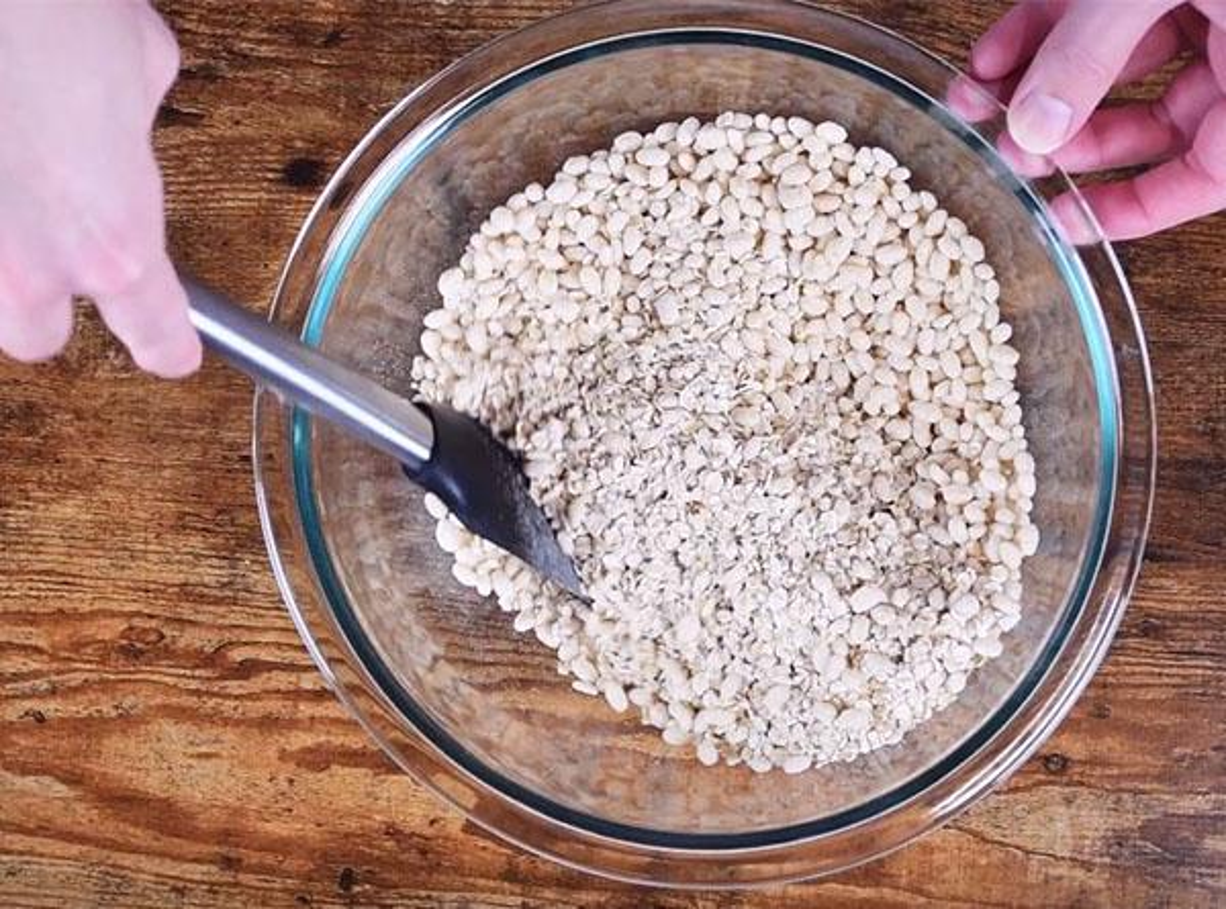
Comparing how far the bowl interior and the gray spatula handle located at (309,376) are from the camera, the farther is the bowl interior.
The bowl interior is approximately 0.25m in width.
